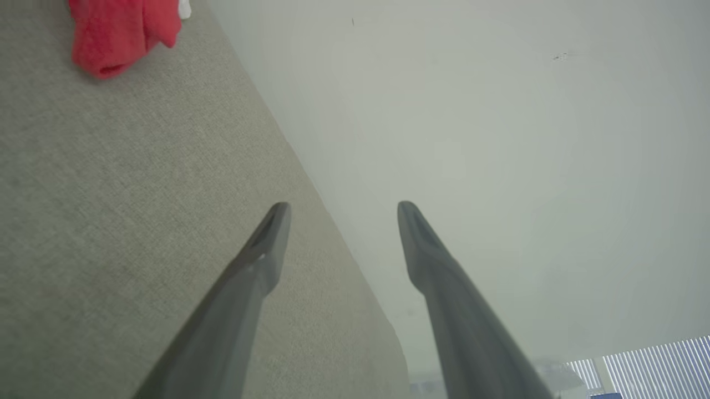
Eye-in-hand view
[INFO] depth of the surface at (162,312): 16.6 centimeters
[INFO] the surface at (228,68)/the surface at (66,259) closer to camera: the surface at (66,259)
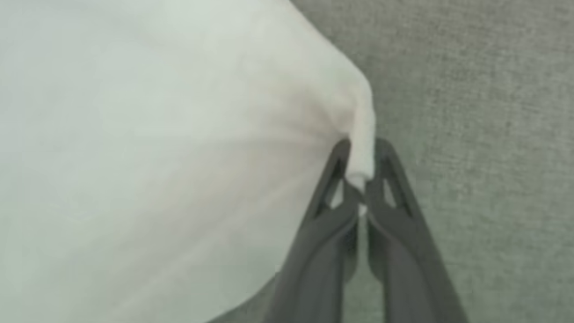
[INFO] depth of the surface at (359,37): 11.5 centimeters
